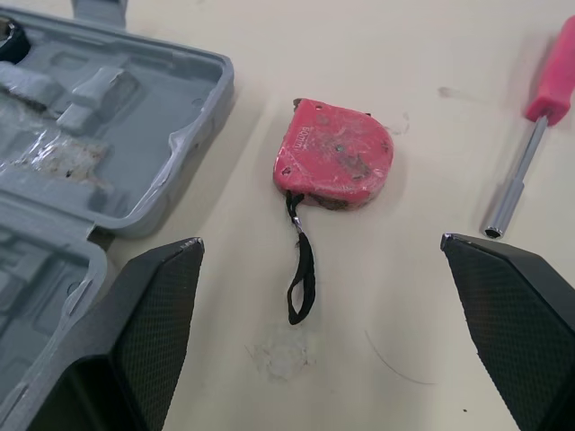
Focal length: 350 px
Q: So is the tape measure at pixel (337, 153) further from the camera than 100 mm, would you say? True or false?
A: true
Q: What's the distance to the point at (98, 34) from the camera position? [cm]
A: 22.2 cm
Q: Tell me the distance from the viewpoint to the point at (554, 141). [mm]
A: 206 mm
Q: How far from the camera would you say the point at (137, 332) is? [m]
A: 0.063 m
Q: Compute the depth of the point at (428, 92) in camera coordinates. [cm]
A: 22.6 cm
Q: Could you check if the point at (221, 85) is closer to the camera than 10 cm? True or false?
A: false
